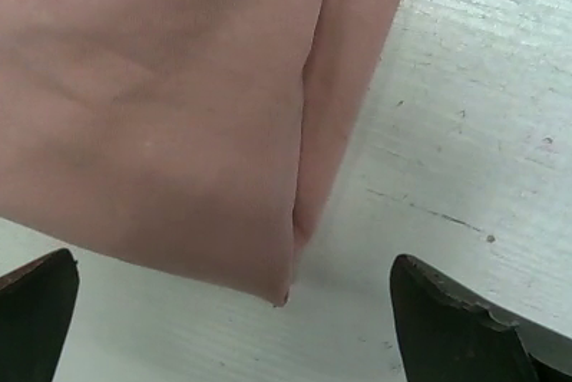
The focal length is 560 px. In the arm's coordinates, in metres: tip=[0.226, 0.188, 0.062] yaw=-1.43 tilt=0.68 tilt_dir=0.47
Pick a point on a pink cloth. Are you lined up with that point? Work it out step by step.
Pink cloth: pixel (113, 52)
Going straight down, the gripper lands at: (261, 232)
Gap right in the image ≈ -0.046 m
Gap up in the image ≈ 0.055 m
Image right, in the arm's axes = (cos(yaw), sin(yaw)) = (cos(-1.43), sin(-1.43)) = (0.140, -0.990)
Image up, in the arm's axes = (-sin(yaw), cos(yaw)) = (0.990, 0.140)
Move = gap right × image right + gap up × image up = -0.046 × (0.140, -0.990) + 0.055 × (0.990, 0.140) = (0.048, 0.053) m
Target = tip + move = (0.226, 0.188) + (0.048, 0.053) = (0.274, 0.241) m
Distance to move = √(0.048² + 0.053²) = 0.072 m
Lined up (within 0.02 m)? 0.072 ≥ 0.02, so no
